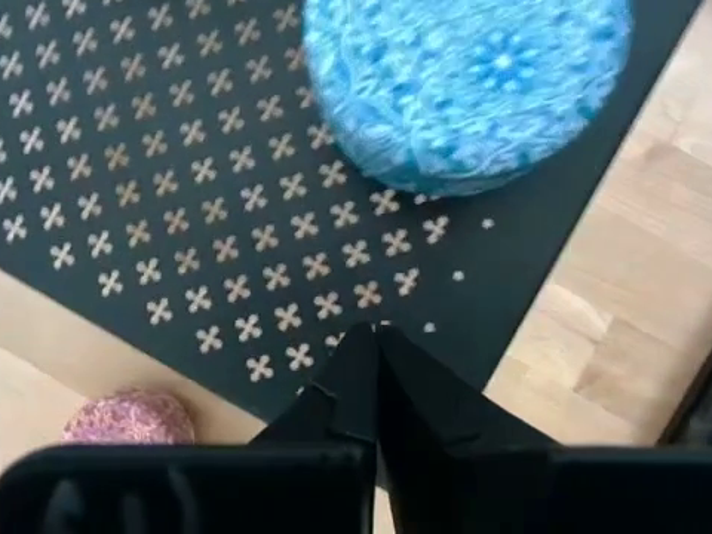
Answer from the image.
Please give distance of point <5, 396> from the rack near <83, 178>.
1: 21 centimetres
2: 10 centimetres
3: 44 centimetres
1: 21 centimetres

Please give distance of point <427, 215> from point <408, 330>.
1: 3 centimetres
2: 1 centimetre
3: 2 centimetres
1: 3 centimetres

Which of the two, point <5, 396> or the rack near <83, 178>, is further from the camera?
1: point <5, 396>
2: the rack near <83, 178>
1: point <5, 396>

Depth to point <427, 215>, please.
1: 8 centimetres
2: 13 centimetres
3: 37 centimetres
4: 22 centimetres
2: 13 centimetres

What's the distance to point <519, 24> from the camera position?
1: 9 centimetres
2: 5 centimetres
1: 9 centimetres

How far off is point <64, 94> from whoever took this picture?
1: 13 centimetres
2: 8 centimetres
1: 13 centimetres

